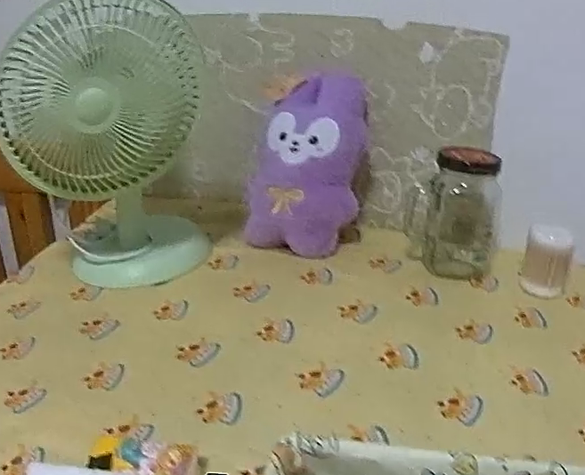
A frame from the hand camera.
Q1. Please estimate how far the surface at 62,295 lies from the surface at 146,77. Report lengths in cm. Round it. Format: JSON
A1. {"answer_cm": 26}

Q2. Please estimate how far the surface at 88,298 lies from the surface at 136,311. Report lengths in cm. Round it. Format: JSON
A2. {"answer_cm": 7}

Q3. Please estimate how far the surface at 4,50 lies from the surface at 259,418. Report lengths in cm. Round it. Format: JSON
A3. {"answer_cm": 41}

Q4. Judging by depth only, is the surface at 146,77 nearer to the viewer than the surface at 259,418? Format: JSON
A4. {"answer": false}

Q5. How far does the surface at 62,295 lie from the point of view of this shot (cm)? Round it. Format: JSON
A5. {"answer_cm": 58}

